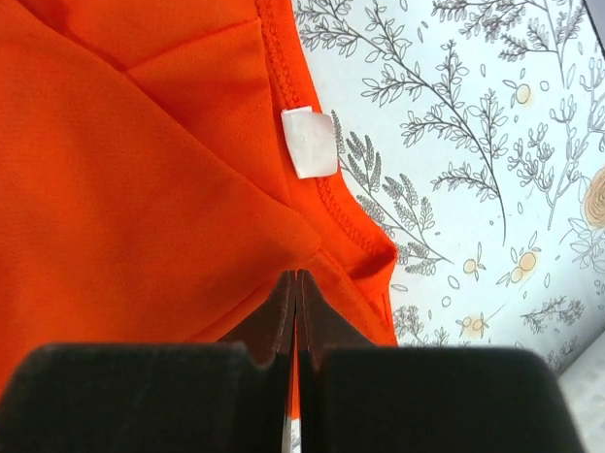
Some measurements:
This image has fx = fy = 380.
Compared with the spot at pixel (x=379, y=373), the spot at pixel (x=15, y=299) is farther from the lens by 93 mm.
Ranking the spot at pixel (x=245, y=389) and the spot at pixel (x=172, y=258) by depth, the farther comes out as the spot at pixel (x=172, y=258).
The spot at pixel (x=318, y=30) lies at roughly 144 mm from the camera.
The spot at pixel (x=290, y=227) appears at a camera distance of 148 mm.
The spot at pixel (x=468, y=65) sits 170 mm from the camera.
